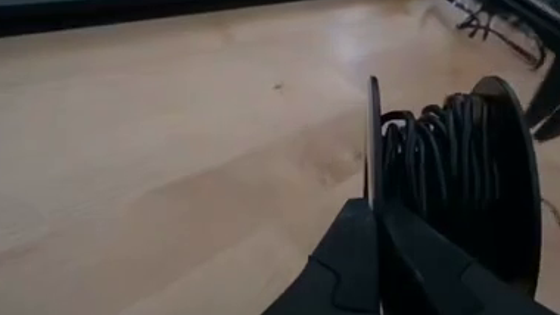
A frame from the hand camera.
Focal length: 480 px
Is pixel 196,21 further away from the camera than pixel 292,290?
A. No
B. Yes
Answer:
B
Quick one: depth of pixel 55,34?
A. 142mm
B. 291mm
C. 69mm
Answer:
B
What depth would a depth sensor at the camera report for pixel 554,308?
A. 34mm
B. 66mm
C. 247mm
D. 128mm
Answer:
C
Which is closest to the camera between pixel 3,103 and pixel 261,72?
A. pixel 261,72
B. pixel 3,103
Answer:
B
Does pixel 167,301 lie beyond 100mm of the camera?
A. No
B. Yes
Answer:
B
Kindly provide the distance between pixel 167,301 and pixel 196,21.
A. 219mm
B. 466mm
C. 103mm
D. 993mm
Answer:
A
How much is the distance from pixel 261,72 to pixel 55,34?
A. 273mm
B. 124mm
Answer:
B
